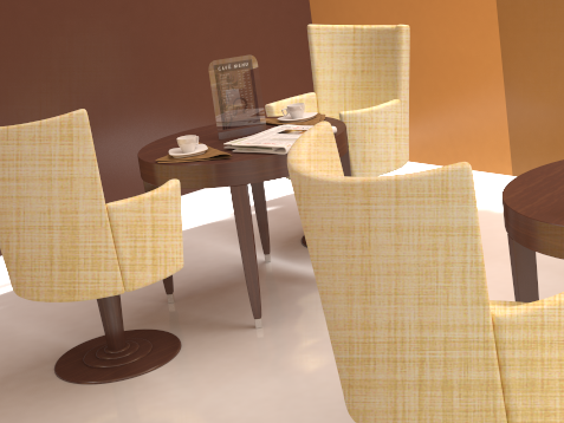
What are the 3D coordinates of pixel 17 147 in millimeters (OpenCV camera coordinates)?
(-872, -215, 3506)

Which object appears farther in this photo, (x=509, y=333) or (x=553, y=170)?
(x=553, y=170)

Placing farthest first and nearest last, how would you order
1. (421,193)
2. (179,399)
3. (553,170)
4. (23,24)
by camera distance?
(23,24) → (179,399) → (553,170) → (421,193)

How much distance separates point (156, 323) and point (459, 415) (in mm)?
2276

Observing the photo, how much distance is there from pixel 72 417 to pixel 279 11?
130 inches

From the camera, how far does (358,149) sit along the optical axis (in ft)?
15.5

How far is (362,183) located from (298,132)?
6.63 feet

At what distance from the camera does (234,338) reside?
4.10 m

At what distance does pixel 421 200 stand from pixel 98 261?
179 centimetres

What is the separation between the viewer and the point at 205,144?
424 centimetres

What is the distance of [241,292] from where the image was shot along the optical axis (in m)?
4.60

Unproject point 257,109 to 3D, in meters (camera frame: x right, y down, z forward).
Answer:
(-0.10, -0.43, 4.42)

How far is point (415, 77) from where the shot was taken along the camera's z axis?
5.81 meters

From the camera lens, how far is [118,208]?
142 inches

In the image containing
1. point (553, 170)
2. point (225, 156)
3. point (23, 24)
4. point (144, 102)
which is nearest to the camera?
point (553, 170)

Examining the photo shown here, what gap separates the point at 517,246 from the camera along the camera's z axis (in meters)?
2.94

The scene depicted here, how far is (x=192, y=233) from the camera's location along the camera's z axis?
5.59 meters

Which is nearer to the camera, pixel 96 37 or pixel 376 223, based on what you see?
pixel 376 223

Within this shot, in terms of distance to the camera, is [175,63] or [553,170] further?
[175,63]

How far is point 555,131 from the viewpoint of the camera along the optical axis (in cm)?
513

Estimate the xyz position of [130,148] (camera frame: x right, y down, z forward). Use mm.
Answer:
(-821, -347, 5743)

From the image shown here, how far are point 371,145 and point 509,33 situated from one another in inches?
41.4

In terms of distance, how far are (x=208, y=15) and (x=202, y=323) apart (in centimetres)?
227
